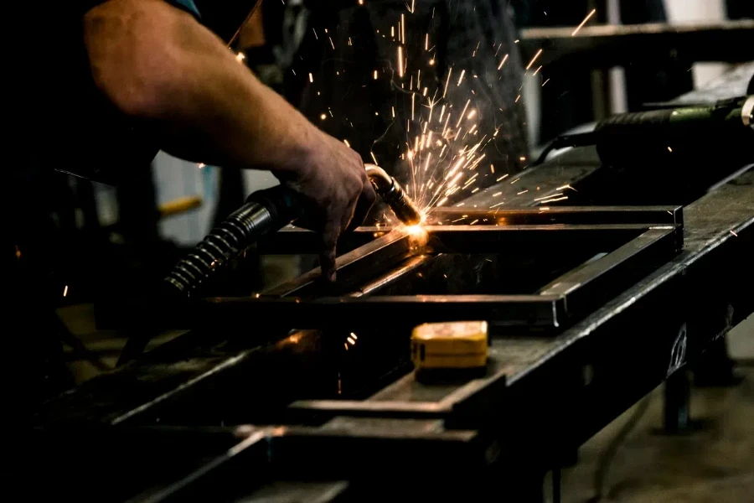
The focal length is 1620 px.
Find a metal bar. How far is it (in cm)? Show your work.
Location: (480, 216)
Edge pixels: (259, 243), (681, 210)
Apparent size = sqrt((681 - 259)**2 + (243 - 210)**2) = 423 px
Physical size ~ 58.8 cm
Depth = focal length * physical size / apparent size = 1620 * 58.8 / 423 = 225.2 cm
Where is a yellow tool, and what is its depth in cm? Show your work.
Location: (450, 345)
Edge pixels: (411, 348), (487, 342)
Apparent size = sqrt((487 - 411)**2 + (348 - 342)**2) = 76 px
Physical size ~ 7.6 cm
Depth = focal length * physical size / apparent size = 1620 * 7.6 / 76 = 162.0 cm
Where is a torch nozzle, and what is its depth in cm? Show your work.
Location: (394, 195)
Edge pixels: (367, 164), (417, 223)
Apparent size = sqrt((417 - 367)**2 + (223 - 164)**2) = 77 px
Physical size ~ 10.2 cm
Depth = focal length * physical size / apparent size = 1620 * 10.2 / 77 = 214.6 cm
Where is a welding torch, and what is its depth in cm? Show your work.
Location: (265, 222)
Edge pixels: (165, 277), (396, 182)
Apparent size = sqrt((396 - 165)**2 + (277 - 182)**2) = 250 px
Physical size ~ 29.0 cm
Depth = focal length * physical size / apparent size = 1620 * 29.0 / 250 = 187.9 cm
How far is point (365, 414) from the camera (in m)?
1.547
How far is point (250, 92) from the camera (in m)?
1.809
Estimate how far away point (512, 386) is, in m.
1.594
